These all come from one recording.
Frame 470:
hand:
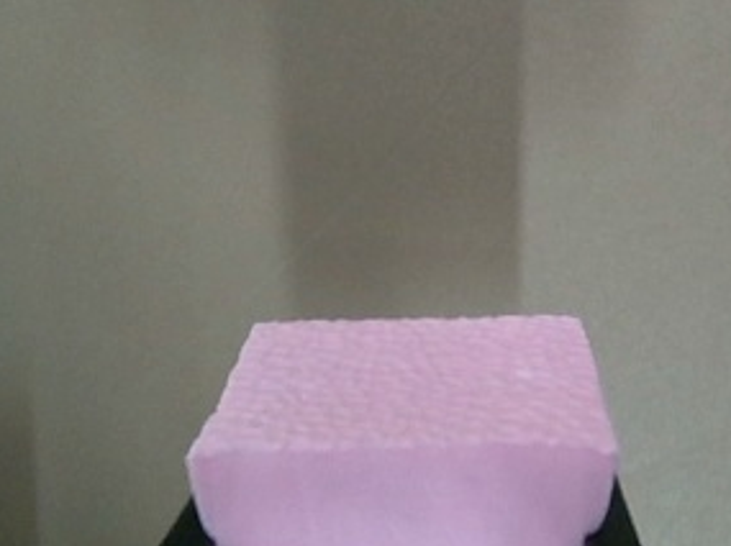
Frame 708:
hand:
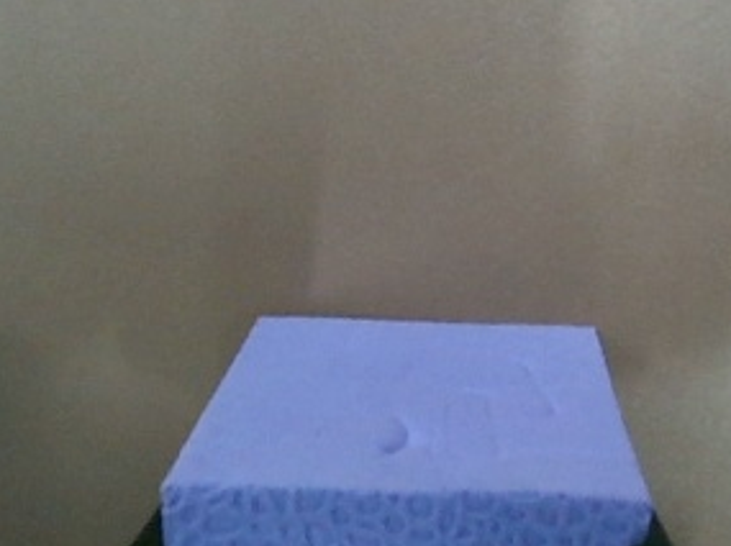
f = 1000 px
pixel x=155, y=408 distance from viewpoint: 192mm
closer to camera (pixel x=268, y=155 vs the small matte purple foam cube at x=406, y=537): The small matte purple foam cube at x=406, y=537
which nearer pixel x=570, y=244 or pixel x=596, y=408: Pixel x=596, y=408
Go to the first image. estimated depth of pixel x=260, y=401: 146mm
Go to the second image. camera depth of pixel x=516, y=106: 166mm
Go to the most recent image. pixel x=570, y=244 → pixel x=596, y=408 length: 36mm
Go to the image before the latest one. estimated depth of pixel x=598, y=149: 263mm
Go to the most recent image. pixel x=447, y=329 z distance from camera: 175mm
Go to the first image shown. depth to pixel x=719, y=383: 272mm
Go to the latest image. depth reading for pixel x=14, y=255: 188mm
